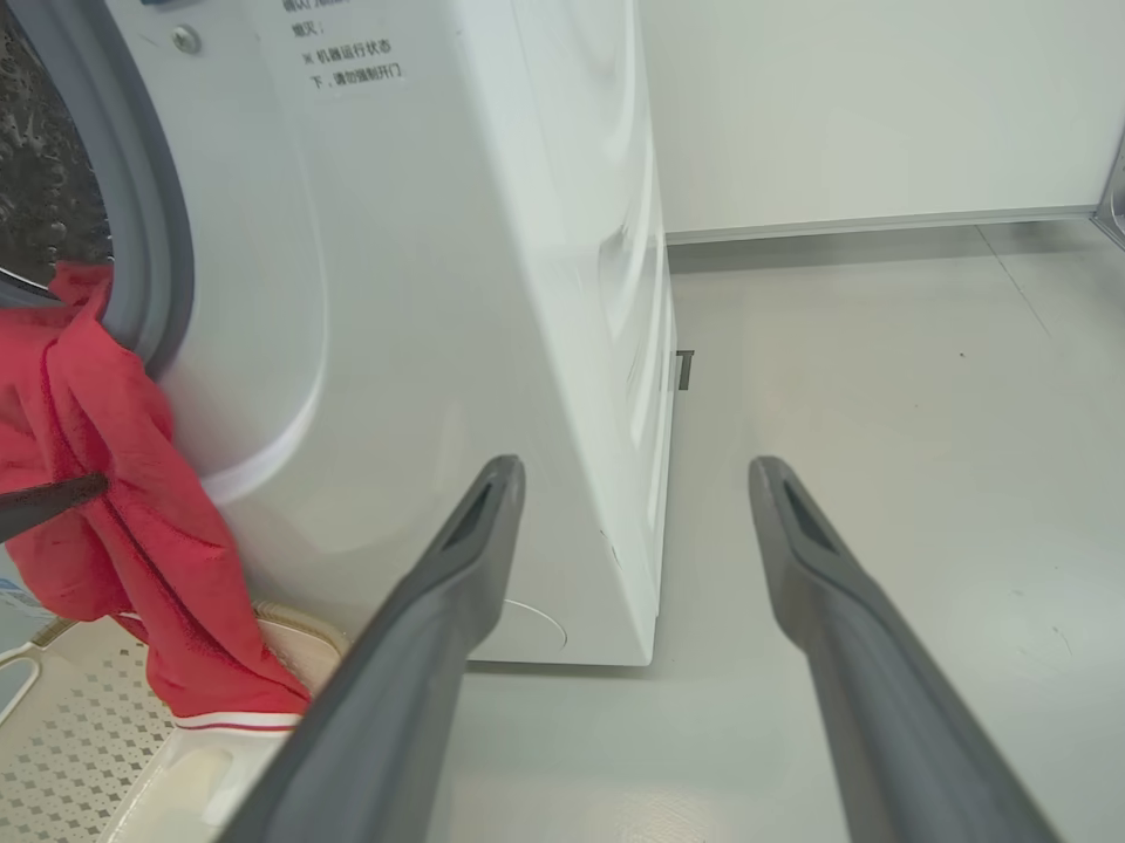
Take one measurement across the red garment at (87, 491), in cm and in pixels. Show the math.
Actual size ≈ 22.8 cm
Opposite edges: (3, 310), (193, 719)
Size in the image = √((193 − 3)² + (719 − 310)²) = 451 px
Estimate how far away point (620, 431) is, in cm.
31.3
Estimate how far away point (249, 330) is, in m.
0.229
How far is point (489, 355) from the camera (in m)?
0.207
